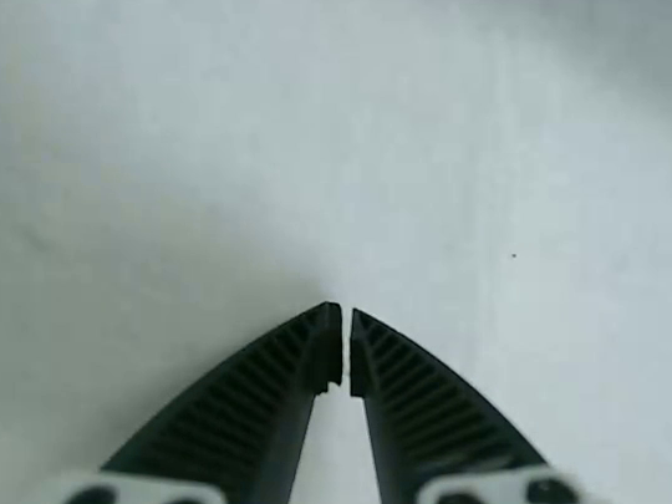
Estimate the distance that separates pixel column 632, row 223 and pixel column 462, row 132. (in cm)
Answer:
5.1
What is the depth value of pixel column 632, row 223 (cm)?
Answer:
14.0
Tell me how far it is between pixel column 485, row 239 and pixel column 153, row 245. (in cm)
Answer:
7.6
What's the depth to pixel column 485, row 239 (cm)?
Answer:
13.4
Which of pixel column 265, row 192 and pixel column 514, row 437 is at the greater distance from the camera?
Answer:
pixel column 265, row 192
